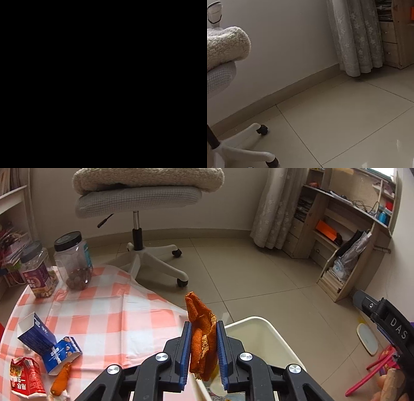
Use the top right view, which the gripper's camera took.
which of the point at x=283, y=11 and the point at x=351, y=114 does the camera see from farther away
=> The point at x=283, y=11 is further.
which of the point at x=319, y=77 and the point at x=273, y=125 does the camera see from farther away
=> The point at x=319, y=77 is further.
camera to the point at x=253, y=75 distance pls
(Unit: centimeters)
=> About 132 centimetres from the camera.
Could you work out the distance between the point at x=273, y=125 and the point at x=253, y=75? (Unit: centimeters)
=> It's about 40 centimetres.
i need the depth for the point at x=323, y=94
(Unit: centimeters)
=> Around 130 centimetres.
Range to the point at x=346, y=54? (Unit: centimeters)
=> Roughly 127 centimetres from the viewpoint.
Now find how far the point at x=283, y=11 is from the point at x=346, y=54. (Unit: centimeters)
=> Looks like 53 centimetres.
